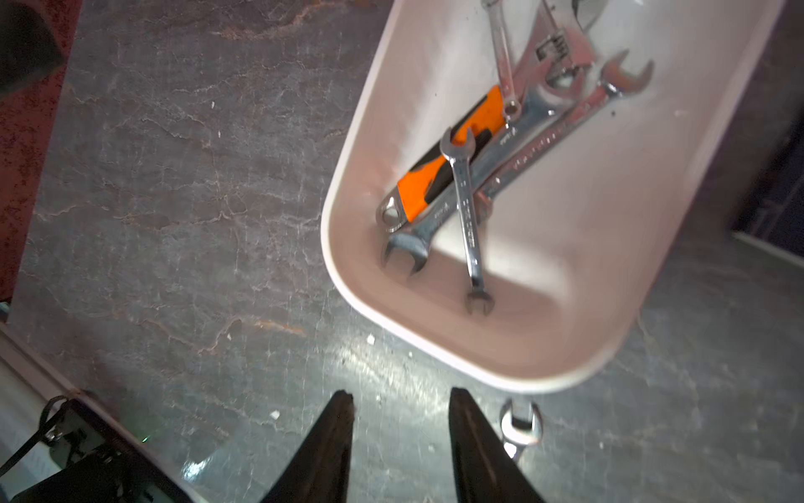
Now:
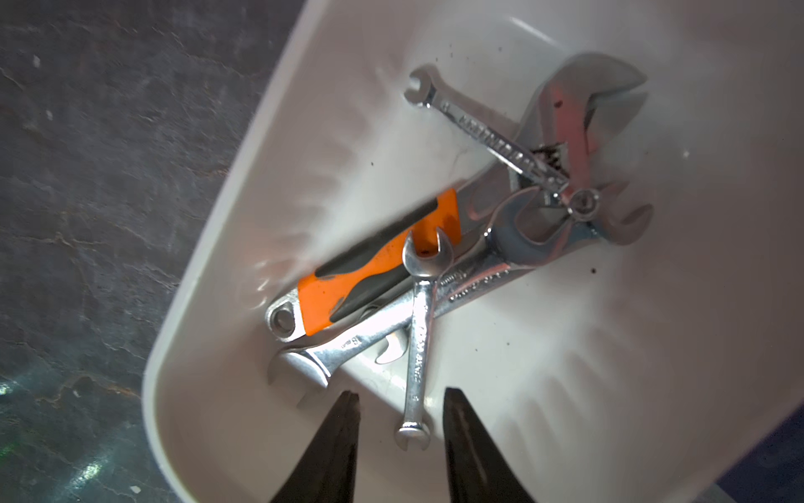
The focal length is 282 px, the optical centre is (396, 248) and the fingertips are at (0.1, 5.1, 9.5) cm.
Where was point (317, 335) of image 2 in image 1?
[416, 217]
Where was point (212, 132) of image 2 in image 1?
[325, 111]
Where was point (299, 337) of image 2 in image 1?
[402, 224]
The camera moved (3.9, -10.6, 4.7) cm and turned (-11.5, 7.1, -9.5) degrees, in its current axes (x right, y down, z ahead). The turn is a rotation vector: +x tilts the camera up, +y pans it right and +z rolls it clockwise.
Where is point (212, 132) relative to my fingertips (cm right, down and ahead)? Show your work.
Match in image 1: (325, 111)
Lens distortion: small
Without the rotation = (325, 111) rotated by (11.5, -7.1, 9.5) degrees = (307, 10)
Shift in y = 10 − 132 = -122 px
Pixels from centre = 10 − 248 = -238 px
Depth = (focal length × move down − pixels from centre × move ahead) ÷ shift = (282 × (-10.6) − (-238) × 4.7) ÷ (-122) = (-2989.2 − (-1118.6)) ÷ (-122) = -1870.6 ÷ (-122) = 15.3 cm
Right of the camera ≈ -10.0 cm
Down from the camera ≈ -5.9 cm
Offset = (right, down, depth) − fingertips = (-10.0, -5.9, 15.3) − (0.1, 5.1, 9.5) = (-10.1, -11.0, 5.8) cm
Would closing now pinch that exact spot? no
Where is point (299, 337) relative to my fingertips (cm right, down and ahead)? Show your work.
Match in image 1: (402, 224)
Lens distortion: small
Without the rotation = (402, 224) rotated by (11.5, -7.1, 9.5) degrees = (375, 164)
Shift in y = 164 − 337 = -173 px
Pixels from centre = 164 − 248 = -84 px
Depth = (focal length × move down − pixels from centre × move ahead) ÷ shift = (282 × (-10.6) − (-84) × 4.7) ÷ (-173) = (-2989.2 − (-394.8)) ÷ (-173) = -2594.4 ÷ (-173) = 15.0 cm
Right of the camera ≈ -5.2 cm
Down from the camera ≈ 4.4 cm
Offset = (right, down, depth) − fingertips = (-5.2, 4.4, 15.0) − (0.1, 5.1, 9.5) = (-5.3, -0.7, 5.5) cm
Would closing now pinch that exact spot? no
